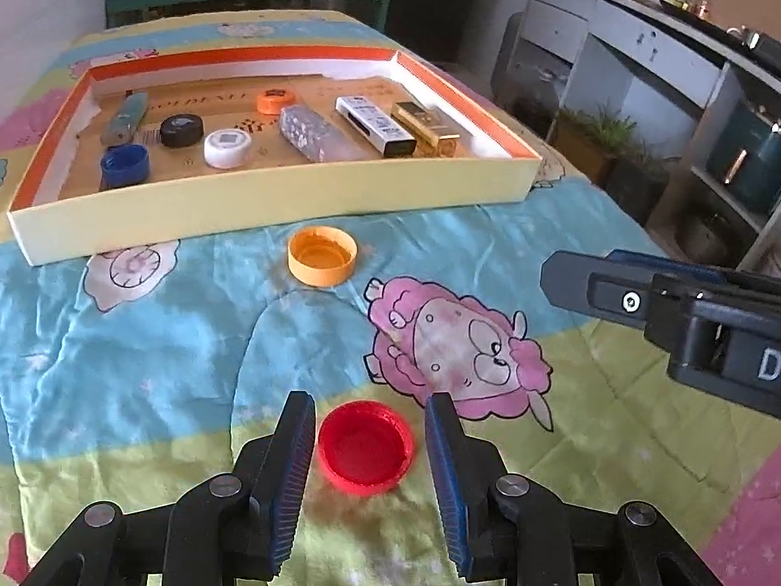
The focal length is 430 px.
Input: A list sorted from nearest to farthest from the camera puts the blue cap at [124, 166] before the red bottle cap at [367, 448]. Is that order wrong or correct?
Output: Wrong.
Input: Suppose the camera faces due south. Is the red bottle cap at [367, 448] on the east or west side of the blue cap at [124, 166]?
Output: West.
Input: If a strip of tape covers one side edge of the picture far enough to hide the red bottle cap at [367, 448] but not the blue cap at [124, 166], which edge is it on: left or right?
Output: Right.
Input: If you ran a tape measure from the lens to each object, which of the blue cap at [124, 166] or the red bottle cap at [367, 448] would give the smaller reading?
Output: The red bottle cap.
